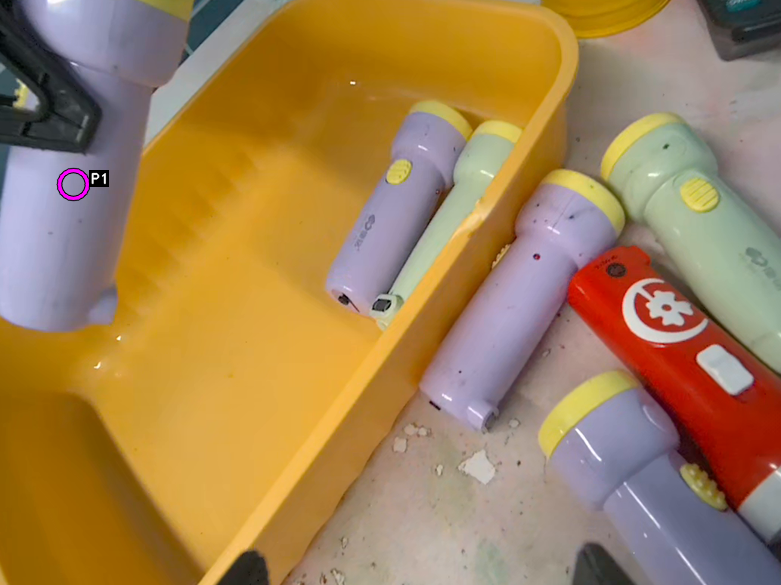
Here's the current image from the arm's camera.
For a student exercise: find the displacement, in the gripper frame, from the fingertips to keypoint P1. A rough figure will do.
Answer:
Left by 11 centimetres; up by 4 centimetres; forward by 10 centimetres
